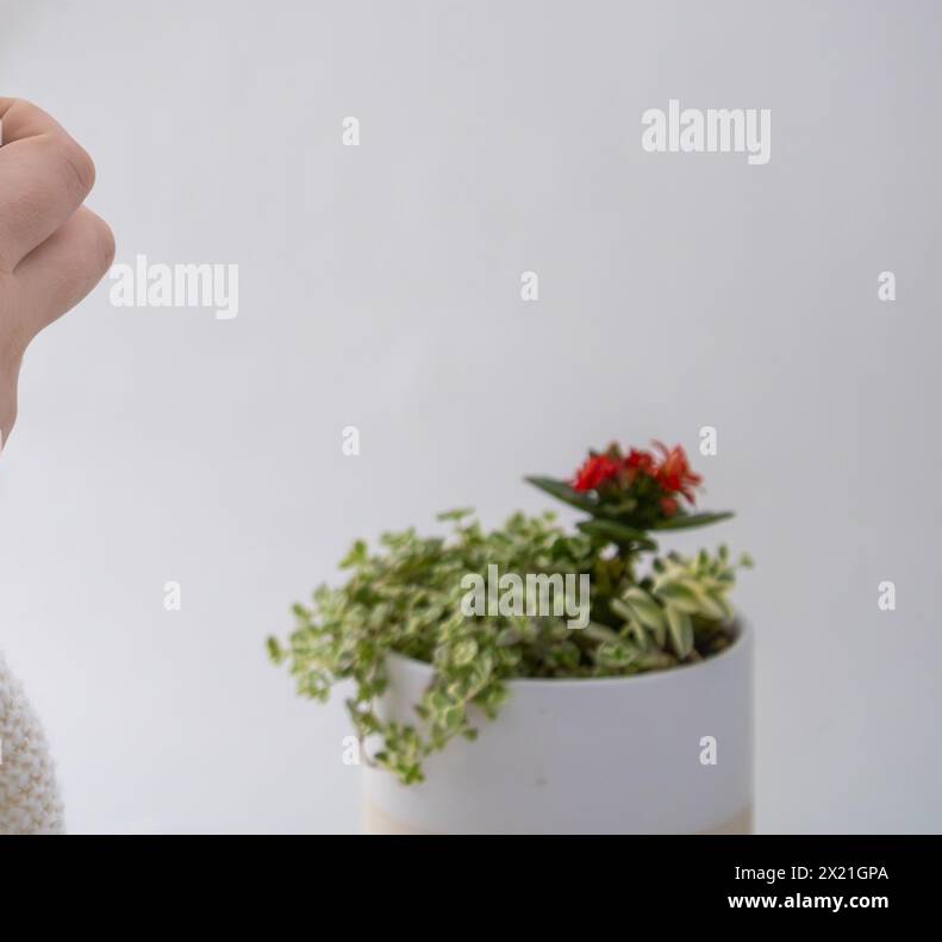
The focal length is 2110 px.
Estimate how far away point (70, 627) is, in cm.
109.2
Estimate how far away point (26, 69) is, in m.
1.05
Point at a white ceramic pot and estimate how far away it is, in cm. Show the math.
Pixel: (586, 756)
Endpoints: (363, 787), (753, 735)
Span in pixels = sqrt((753 - 363)^2 + (787 - 735)^2) = 393 px
Physical span: about 14.8 cm
Distance = focal length * physical span / span in pixels = 2110 * 14.8 / 393 = 79.5 cm
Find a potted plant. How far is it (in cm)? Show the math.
Pixel: (546, 667)
Endpoints: (272, 657), (750, 653)
Span in pixels = sqrt((750 - 272)^2 + (657 - 653)^2) = 478 px
Physical span: about 18.6 cm
Distance = focal length * physical span / span in pixels = 2110 * 18.6 / 478 = 82.1 cm
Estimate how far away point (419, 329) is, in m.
1.02
